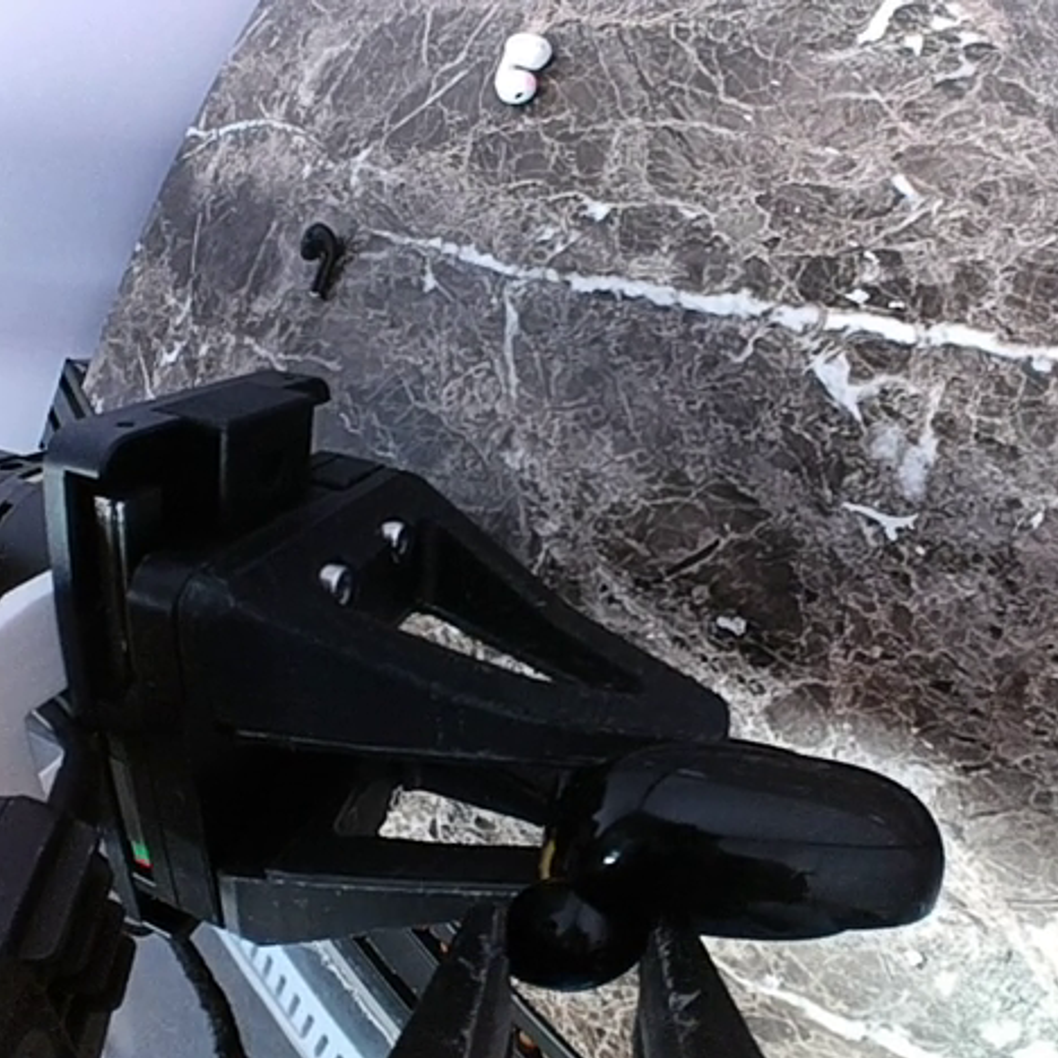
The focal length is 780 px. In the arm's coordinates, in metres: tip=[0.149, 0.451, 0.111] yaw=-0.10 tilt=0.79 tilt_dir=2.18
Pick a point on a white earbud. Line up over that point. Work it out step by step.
White earbud: at (514, 84)
Spot straight below the gripper: (573, 937)
Gap right in the picture ≈ -0.084 m
Gap up in the picture ≈ 0.232 m
Picture right, in the arm's axes = (cos(yaw), sin(yaw)) = (cos(-0.10), sin(-0.10)) = (0.995, -0.100)
Picture up, in the arm's axes = (-sin(yaw), cos(yaw)) = (0.100, 0.995)
Move = gap right × picture right + gap up × picture up = -0.084 × (0.995, -0.100) + 0.232 × (0.100, 0.995) = (-0.060, 0.239) m
Target = tip + move = (0.149, 0.451) + (-0.060, 0.239) = (0.089, 0.690) m
Distance to move = √((-0.060)² + 0.239²) = 0.246 m
Lined up to begin with (within 0.02 m)? 0.246 ≥ 0.02, so no
